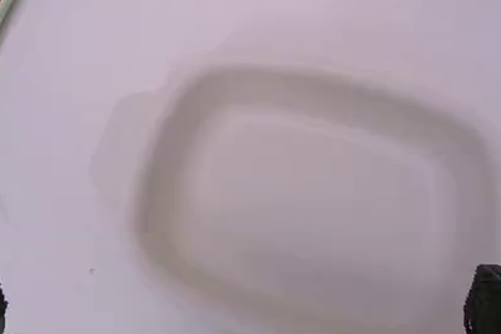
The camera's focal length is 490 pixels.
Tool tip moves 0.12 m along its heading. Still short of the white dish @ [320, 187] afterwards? Yes.
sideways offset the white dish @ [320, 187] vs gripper To line the gripper up with the white dish @ [320, 187], it needs to move 0.049 m to the right.
